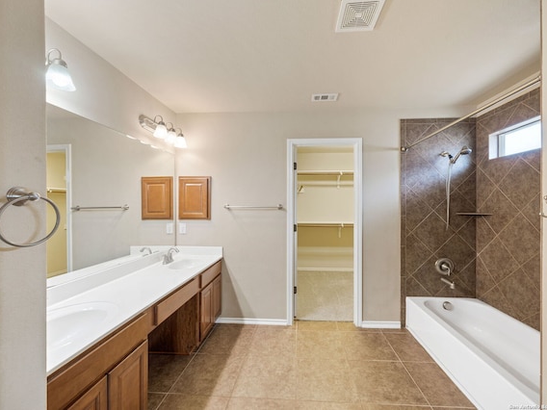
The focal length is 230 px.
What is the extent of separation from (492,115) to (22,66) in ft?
11.0

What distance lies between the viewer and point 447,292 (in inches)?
99.1

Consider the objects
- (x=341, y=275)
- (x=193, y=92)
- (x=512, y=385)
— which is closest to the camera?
(x=512, y=385)

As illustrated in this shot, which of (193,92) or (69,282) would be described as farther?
(193,92)

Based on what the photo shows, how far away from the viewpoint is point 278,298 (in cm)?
274

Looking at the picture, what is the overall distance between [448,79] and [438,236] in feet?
5.18

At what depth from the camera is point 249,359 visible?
2.12 metres

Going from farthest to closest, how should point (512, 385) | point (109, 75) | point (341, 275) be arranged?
point (341, 275), point (109, 75), point (512, 385)

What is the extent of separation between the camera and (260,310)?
2759 millimetres

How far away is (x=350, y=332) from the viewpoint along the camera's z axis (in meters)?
2.53

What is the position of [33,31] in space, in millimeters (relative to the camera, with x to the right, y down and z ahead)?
(-766, -557, 782)

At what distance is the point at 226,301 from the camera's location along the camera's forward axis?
9.17ft

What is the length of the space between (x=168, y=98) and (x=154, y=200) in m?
1.08

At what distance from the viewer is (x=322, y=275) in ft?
14.8

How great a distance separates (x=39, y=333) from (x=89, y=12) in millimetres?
1677

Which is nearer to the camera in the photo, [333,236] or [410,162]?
[410,162]

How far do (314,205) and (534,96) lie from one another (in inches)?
129

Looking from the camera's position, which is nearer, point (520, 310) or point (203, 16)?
point (203, 16)

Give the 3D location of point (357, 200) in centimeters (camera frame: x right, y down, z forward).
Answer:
(97, -5, 263)

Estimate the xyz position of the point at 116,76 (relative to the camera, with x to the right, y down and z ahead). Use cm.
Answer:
(-128, -105, 196)

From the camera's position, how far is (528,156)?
1.90 metres

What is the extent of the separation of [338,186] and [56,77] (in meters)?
4.16

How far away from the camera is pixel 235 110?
2.72 m
